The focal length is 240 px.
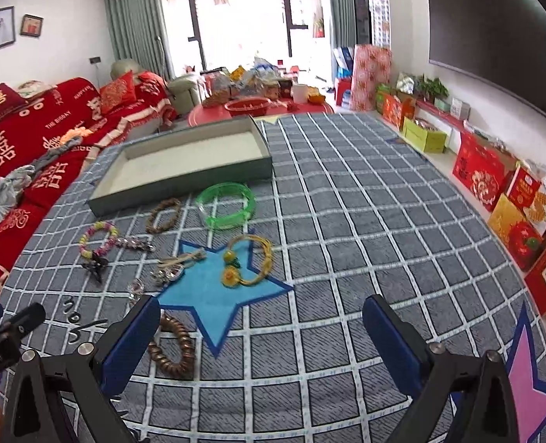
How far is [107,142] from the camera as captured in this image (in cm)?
112.1

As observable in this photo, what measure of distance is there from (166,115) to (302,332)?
2.50 metres

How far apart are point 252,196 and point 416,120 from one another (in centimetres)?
206.5

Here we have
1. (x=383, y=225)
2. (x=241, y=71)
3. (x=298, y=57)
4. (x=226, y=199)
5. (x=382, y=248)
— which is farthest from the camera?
(x=298, y=57)

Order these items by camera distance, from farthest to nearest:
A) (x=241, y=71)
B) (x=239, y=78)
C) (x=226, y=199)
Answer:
(x=241, y=71) > (x=239, y=78) > (x=226, y=199)

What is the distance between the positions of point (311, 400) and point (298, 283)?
10.4cm

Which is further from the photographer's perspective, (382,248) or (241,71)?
(241,71)

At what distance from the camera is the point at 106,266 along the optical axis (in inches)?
9.23

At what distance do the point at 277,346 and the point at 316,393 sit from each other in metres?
0.05

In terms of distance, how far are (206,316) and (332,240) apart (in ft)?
0.48

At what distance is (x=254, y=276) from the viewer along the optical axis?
0.22m

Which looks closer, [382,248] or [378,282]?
[378,282]

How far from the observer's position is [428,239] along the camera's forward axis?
0.777 ft

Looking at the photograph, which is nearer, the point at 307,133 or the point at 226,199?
the point at 226,199

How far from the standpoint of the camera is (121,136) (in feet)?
4.17

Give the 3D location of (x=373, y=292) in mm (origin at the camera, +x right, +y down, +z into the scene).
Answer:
(91, 63, 197)

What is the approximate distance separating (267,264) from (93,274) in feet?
0.69

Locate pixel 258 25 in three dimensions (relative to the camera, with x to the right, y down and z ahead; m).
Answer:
(-0.205, -3.731, 3.412)

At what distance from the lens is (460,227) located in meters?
0.25

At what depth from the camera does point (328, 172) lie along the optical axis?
34.8cm

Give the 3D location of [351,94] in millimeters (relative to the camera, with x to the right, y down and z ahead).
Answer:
(880, -1402, 2286)

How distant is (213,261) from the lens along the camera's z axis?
237mm

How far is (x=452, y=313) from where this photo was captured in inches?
6.60
